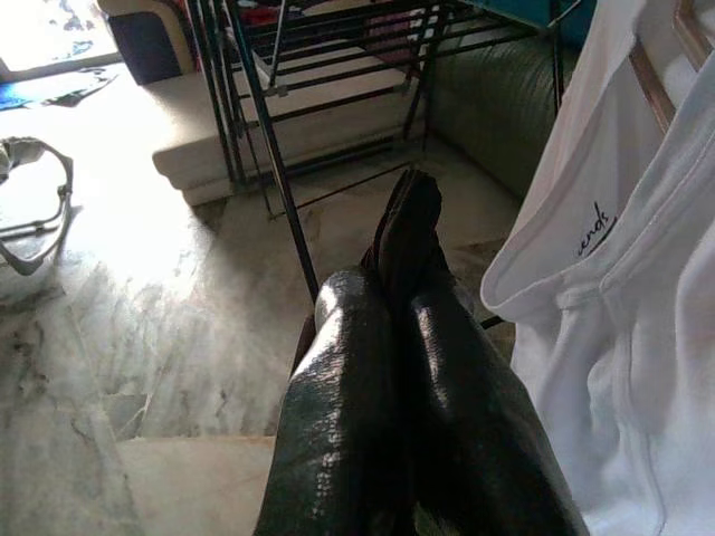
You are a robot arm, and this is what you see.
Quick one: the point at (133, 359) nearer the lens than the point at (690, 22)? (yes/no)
no
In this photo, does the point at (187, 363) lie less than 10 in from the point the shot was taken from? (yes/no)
no
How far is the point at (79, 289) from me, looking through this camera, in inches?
42.4
